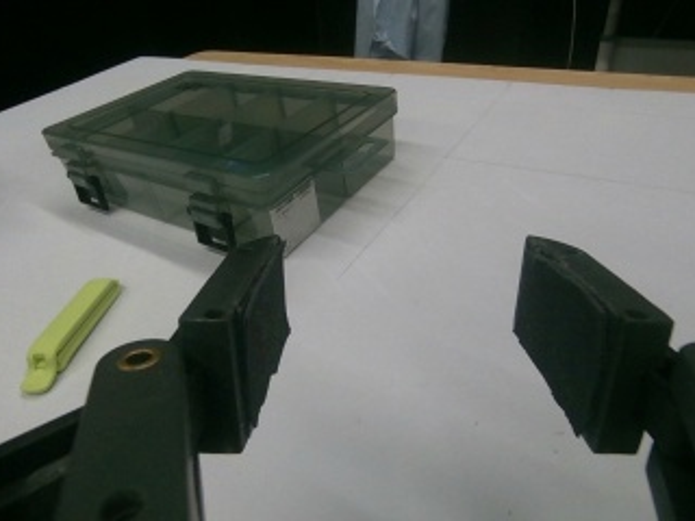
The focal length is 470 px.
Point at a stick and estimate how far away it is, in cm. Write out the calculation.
Position in the image: (70, 335)
Endpoints: (22, 392), (106, 278)
Size in pixels = √((106 - 22)² + (392 - 278)²) = 142 px
Physical size ≈ 6.2 cm
Depth = focal length · physical size / size in pixels = 470 · 6.2 / 142 = 20.5 cm
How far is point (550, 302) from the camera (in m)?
0.088
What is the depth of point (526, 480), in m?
0.142
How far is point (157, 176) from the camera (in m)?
0.258
